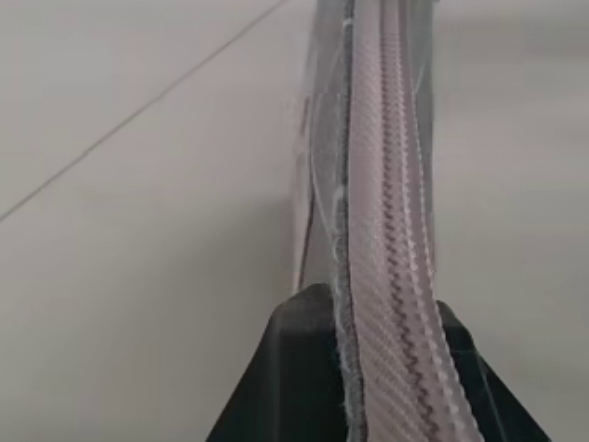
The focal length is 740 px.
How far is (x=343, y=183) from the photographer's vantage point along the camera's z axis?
2.85 inches

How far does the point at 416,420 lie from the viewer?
58 millimetres

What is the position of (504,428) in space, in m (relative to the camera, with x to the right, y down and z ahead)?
(0.018, 0.018, 0.064)

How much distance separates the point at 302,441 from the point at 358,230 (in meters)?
0.02

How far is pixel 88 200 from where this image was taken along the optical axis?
27.4 cm

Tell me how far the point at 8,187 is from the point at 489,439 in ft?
0.85

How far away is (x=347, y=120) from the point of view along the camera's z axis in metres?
0.08

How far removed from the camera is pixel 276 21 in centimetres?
37.7

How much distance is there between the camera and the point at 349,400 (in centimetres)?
6.1

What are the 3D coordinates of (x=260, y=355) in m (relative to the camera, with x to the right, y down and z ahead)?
(-0.003, 0.013, 0.072)

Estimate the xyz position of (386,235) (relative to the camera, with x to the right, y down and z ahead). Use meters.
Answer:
(0.008, 0.001, 0.068)

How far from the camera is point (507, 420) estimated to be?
0.211 ft

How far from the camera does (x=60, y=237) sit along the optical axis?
0.26 metres

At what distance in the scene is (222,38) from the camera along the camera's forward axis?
1.211 ft
